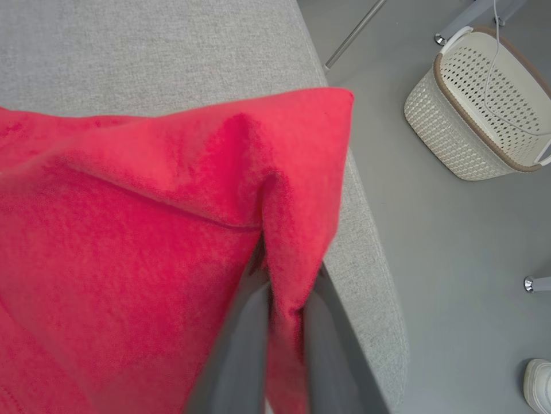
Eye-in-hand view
d(the surface at x=9, y=52, the surface at x=109, y=328): 18 centimetres
the surface at x=499, y=382 depth value: 69 centimetres
lens-to-surface at x=514, y=267 distance: 84 centimetres
lens-to-surface at x=500, y=345 distance: 74 centimetres
the surface at x=391, y=187/the surface at x=9, y=52 closer to camera: the surface at x=9, y=52
